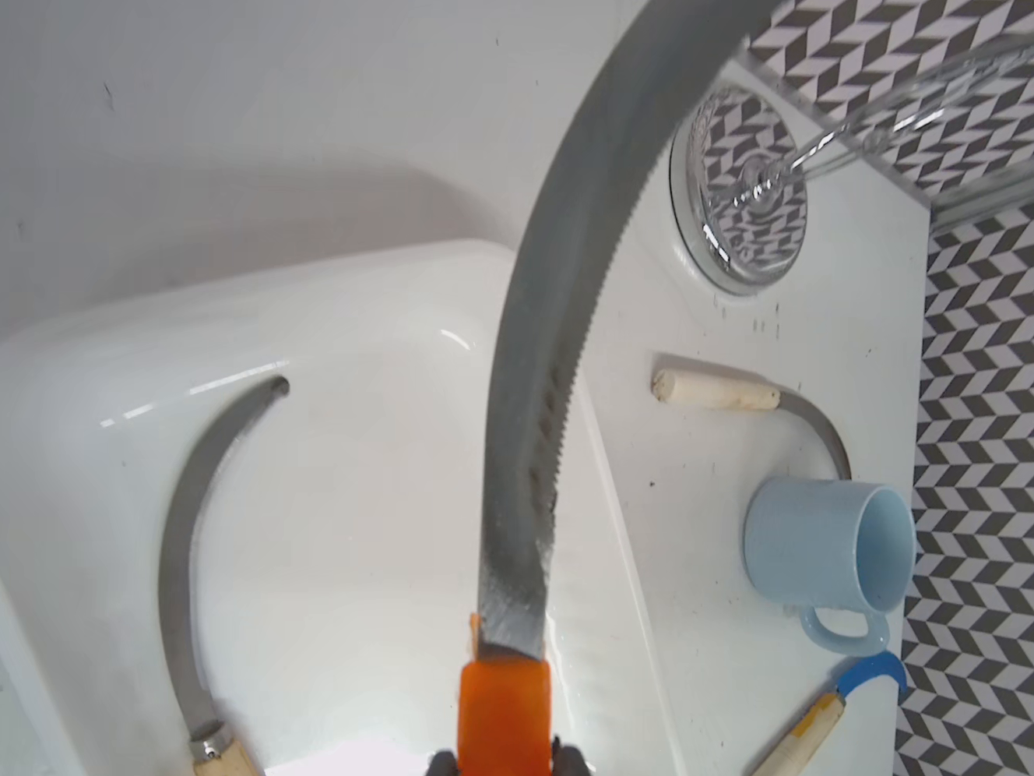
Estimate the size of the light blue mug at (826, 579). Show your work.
Real size ≈ 13.4 cm
Edges: (823, 647), (832, 481)
Size in pixels = √((832 - 823)² + (647 - 481)²) = 166 px
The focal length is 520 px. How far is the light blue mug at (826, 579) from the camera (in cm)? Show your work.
Distance from the camera = focal length × real size / size in pixels = 520 × 13.4 / 166 = 42.0 cm
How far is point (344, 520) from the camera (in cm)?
28.5
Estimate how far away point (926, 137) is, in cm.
50.0
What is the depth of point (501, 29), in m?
0.33
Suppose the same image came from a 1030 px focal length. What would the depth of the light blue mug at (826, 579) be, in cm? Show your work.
Distance from the camera = focal length × real size / size in pixels = 1030 × 13.4 / 166 = 83.1 cm
